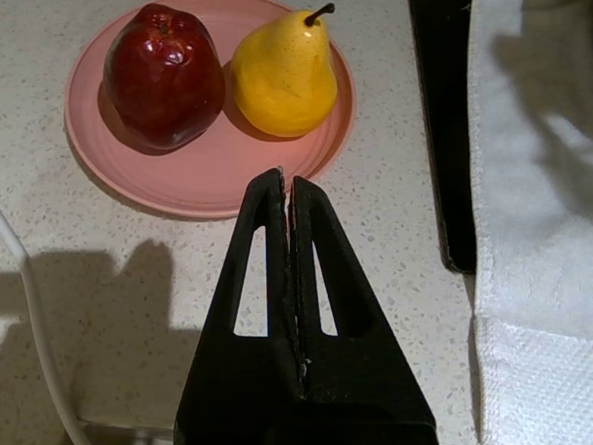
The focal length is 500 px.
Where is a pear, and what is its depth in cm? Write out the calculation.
Pixel: (283, 77)
Edges: (281, 16), (285, 136)
Apparent span = sqrt((285 - 281)^2 + (136 - 16)^2) = 120 px
Real span: about 7.5 cm
Depth = focal length * real span / apparent span = 500 * 7.5 / 120 = 31.2 cm
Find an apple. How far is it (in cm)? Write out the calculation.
Pixel: (162, 68)
Edges: (132, 18), (197, 136)
Apparent span = sqrt((197 - 132)^2 + (136 - 18)^2) = 135 px
Real span: about 7.8 cm
Depth = focal length * real span / apparent span = 500 * 7.8 / 135 = 28.9 cm
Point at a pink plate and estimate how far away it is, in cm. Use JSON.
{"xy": [189, 182], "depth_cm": 32.4}
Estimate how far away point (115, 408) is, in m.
0.262
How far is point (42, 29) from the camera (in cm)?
38.9
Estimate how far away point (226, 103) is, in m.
0.351
